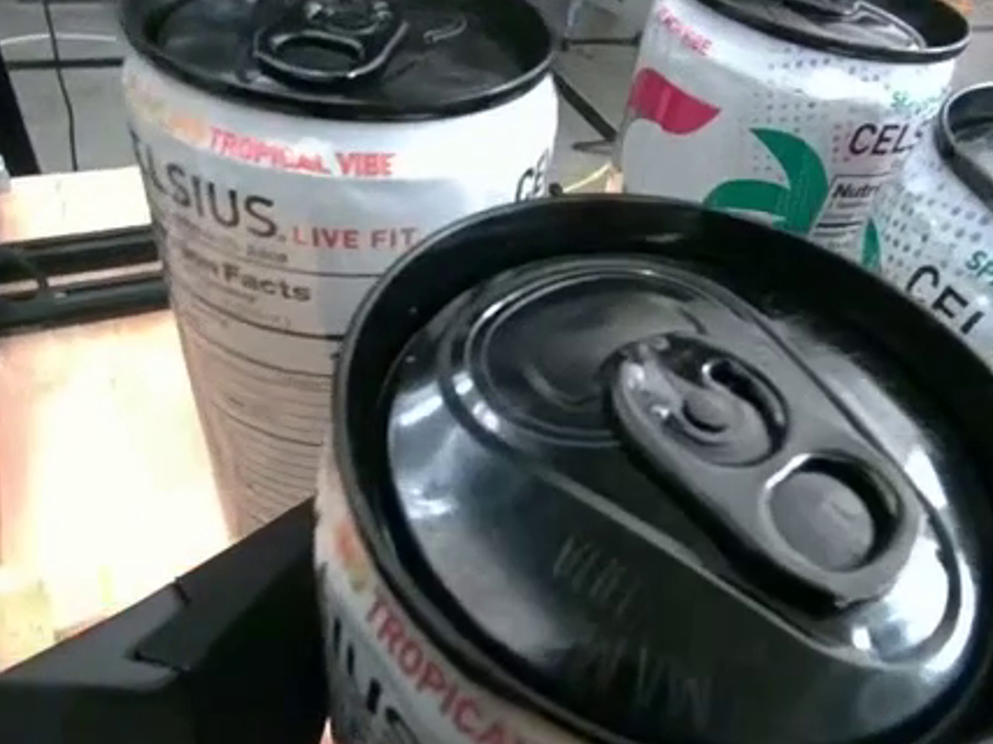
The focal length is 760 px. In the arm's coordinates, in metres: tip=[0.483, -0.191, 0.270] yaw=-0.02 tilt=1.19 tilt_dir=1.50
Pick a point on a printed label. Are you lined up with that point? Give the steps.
Printed label: pixel (298, 201)
Going straight down, the gripper lands at: (593, 515)
Error right in the image ≈ -0.042 m
Error up in the image ≈ 0.009 m
Image right, in the arm's axes = (cos(yaw), sin(yaw)) = (cos(-0.02), sin(-0.02)) = (1.000, -0.020)
Image up, in the arm's axes = (-sin(yaw), cos(yaw)) = (0.020, 1.000)
Move = error right · image right + error up · image up = -0.042 · (1.000, -0.020) + 0.009 · (0.020, 1.000) = (-0.042, 0.010) m
New position = tip + move = (0.483, -0.191) + (-0.042, 0.010) = (0.441, -0.181) m
Length of the move = √((-0.042)² + 0.010²) = 0.043 m
Lined up (within 0.02 m)? 0.043 ≥ 0.02, so no
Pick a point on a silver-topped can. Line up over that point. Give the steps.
Silver-topped can: pixel (794, 59)
Going straight down, the gripper lands at: (593, 515)
Error right in the image ≈ 0.026 m
Error up in the image ≈ 0.057 m
Image right, in the arm's axes = (cos(yaw), sin(yaw)) = (cos(-0.02), sin(-0.02)) = (1.000, -0.020)
Image up, in the arm's axes = (-sin(yaw), cos(yaw)) = (0.020, 1.000)
Move = error right · image right + error up · image up = 0.026 · (1.000, -0.020) + 0.057 · (0.020, 1.000) = (0.027, 0.056) m
New position = tip + move = (0.483, -0.191) + (0.027, 0.056) = (0.510, -0.135) m
Length of the move = √(0.027² + 0.056²) = 0.062 m
Already lined up (within 0.02 m)? 0.062 ≥ 0.02, so no
